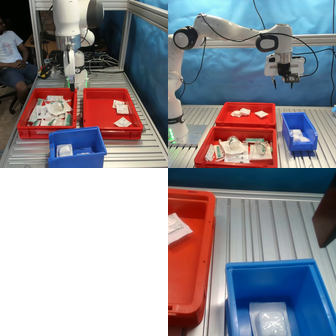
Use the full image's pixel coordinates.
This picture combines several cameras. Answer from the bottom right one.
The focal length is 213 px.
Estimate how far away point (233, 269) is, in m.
0.344
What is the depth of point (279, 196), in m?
0.633
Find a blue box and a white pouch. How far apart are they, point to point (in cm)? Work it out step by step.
Blue box: pixel (309, 287), depth ≈ 35.9 cm
White pouch: pixel (271, 322), depth ≈ 38.5 cm
Gap in the image plane ≈ 8.9 cm
Depth gap = 38.5 − 35.9 = 2.6 cm
Total distance = √(gap in the image plane² + depth gap²) = √(8.9² + 2.6²) = 9.3 cm
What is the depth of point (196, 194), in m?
0.510
